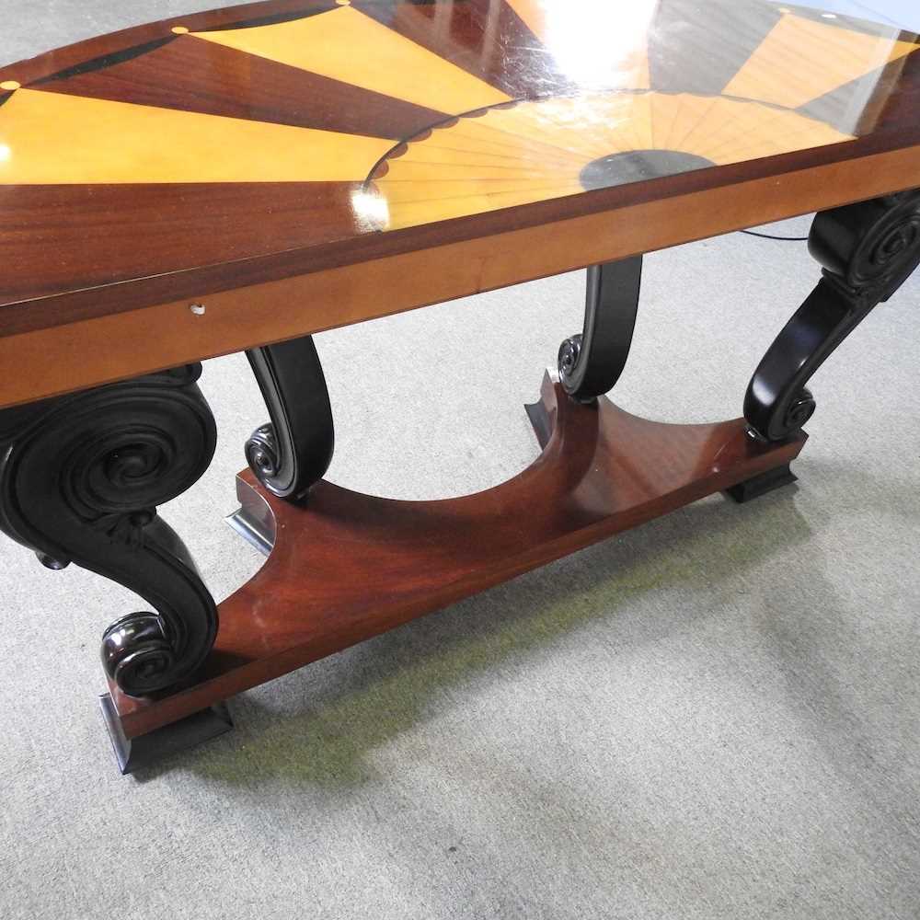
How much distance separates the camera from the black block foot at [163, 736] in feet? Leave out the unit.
6.7
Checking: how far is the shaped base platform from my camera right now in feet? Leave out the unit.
7.3
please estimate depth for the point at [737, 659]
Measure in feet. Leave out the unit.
7.3
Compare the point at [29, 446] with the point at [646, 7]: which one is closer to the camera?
point at [29, 446]
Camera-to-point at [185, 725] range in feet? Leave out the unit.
6.7
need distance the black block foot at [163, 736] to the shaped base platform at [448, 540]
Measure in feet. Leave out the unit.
1.6
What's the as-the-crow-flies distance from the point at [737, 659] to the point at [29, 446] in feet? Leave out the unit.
3.5
